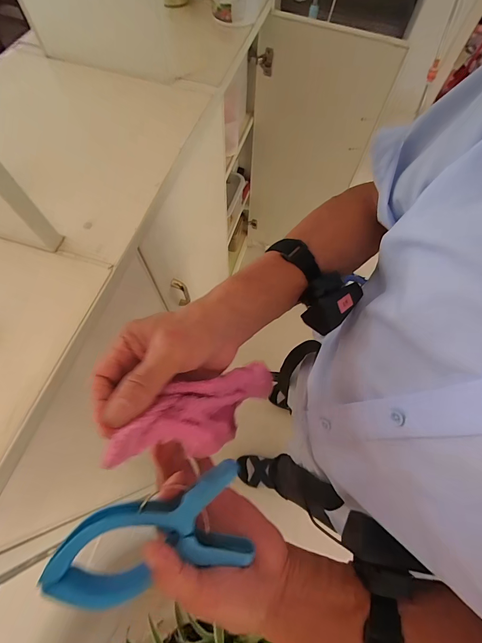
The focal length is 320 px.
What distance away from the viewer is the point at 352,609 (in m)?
0.268

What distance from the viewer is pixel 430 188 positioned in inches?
8.88

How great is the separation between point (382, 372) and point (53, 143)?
717 millimetres

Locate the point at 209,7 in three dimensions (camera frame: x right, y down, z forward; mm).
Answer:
(-64, -639, 579)

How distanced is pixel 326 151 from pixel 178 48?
585 millimetres

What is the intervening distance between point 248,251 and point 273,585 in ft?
4.726

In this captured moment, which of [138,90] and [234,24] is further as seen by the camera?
[234,24]

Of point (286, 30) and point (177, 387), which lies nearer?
point (177, 387)

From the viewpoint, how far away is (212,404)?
27.2 cm

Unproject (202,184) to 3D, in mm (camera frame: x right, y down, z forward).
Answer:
(-92, -337, 740)

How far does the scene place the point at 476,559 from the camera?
19.6cm

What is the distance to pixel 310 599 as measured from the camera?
0.897 feet

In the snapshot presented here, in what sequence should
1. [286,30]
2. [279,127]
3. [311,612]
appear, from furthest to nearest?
[279,127] > [286,30] > [311,612]

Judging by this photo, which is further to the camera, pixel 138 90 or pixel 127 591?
pixel 138 90

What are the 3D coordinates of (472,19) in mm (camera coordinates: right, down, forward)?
(1219, -1594, 1474)

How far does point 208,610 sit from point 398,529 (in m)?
0.150

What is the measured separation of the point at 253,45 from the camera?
27.36 inches

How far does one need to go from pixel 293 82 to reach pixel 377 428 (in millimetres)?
955

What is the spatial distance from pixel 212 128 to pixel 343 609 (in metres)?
0.707

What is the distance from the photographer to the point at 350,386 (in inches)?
11.29

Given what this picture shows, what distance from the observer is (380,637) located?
0.860ft

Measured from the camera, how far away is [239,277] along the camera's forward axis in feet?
0.947

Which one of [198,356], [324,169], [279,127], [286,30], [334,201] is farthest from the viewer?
[324,169]
